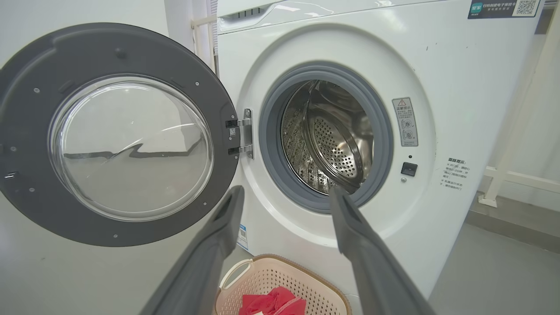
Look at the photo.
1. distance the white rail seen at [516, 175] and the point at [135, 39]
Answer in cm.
Roughly 143.4 cm.
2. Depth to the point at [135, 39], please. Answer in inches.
Roughly 15.1 in.
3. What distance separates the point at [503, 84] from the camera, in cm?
Roughly 26.0 cm.
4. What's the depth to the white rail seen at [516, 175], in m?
Roughly 0.893 m.
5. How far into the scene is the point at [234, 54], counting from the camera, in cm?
Roughly 52.8 cm.
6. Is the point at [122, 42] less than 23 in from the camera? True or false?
True.
